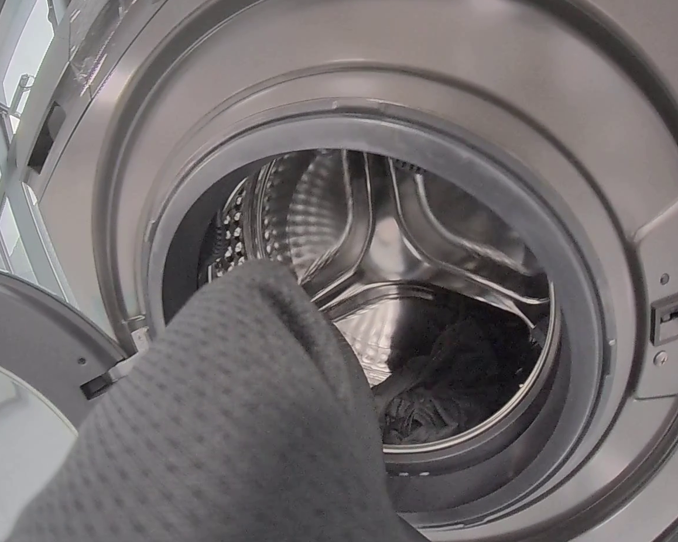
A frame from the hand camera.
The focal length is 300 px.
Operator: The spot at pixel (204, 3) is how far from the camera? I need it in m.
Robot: About 0.114 meters.
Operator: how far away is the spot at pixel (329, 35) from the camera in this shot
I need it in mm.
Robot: It's roughly 117 millimeters from the lens.
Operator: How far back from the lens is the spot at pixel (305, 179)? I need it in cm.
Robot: Approximately 47.1 centimeters.
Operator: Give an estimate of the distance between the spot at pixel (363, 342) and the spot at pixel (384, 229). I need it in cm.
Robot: I get 20.8 centimeters.
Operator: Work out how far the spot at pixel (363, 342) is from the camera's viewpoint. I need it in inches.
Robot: I'd estimate 20.7 inches.
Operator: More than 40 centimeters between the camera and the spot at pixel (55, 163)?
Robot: no
